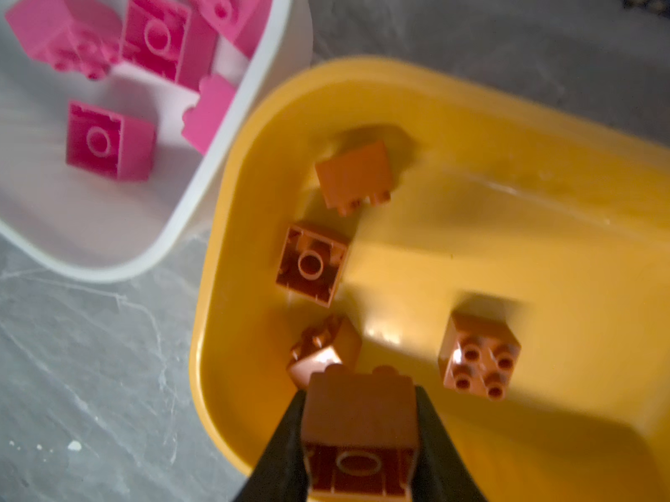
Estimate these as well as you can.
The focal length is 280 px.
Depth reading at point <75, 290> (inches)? roughly 8.2 inches
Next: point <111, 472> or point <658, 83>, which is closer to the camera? point <658, 83>
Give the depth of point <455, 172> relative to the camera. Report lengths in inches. roughly 5.7 inches
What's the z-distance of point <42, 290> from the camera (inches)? roughly 8.4 inches
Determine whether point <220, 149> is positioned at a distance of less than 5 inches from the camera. yes
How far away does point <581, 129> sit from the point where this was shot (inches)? roughly 3.1 inches
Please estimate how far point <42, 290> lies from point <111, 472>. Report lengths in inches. roughly 5.8 inches
